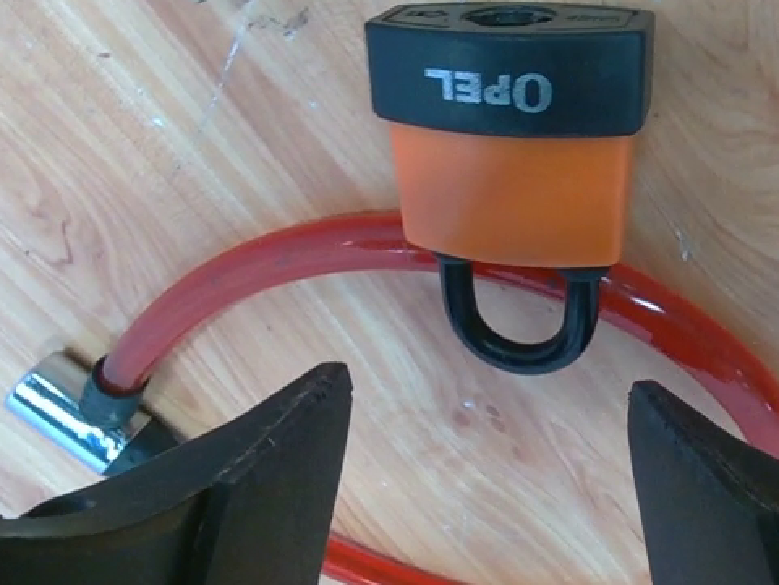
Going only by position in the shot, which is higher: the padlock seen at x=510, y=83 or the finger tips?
the padlock seen at x=510, y=83
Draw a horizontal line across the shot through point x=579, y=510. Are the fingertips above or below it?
above
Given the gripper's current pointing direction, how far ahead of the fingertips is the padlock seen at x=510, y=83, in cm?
1.1 cm
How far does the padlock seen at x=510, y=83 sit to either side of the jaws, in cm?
right 0.3 cm
